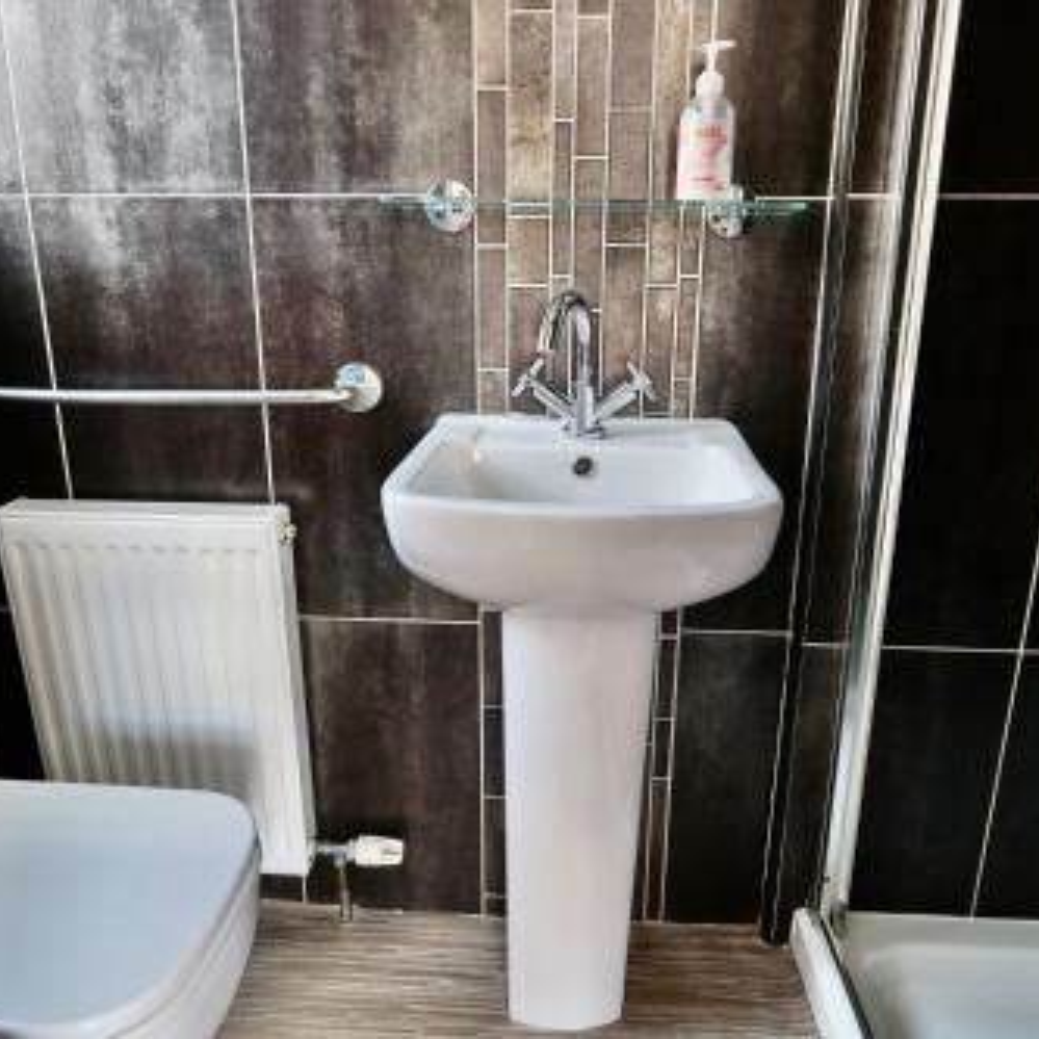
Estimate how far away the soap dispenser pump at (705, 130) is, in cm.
112.4
